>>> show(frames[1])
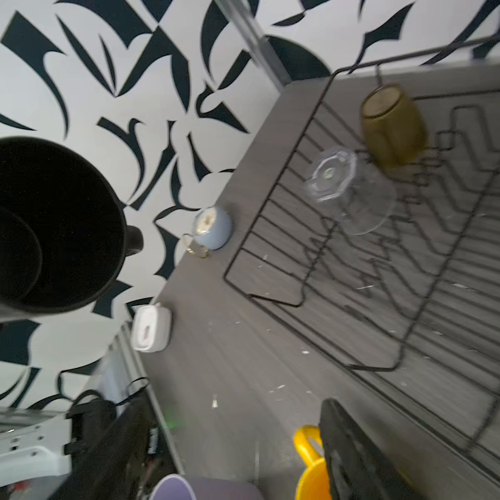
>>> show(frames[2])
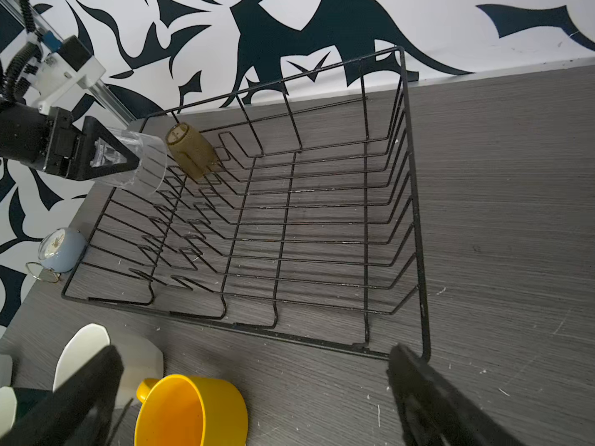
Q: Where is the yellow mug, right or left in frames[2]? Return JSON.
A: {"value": "left"}
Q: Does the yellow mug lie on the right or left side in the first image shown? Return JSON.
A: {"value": "right"}
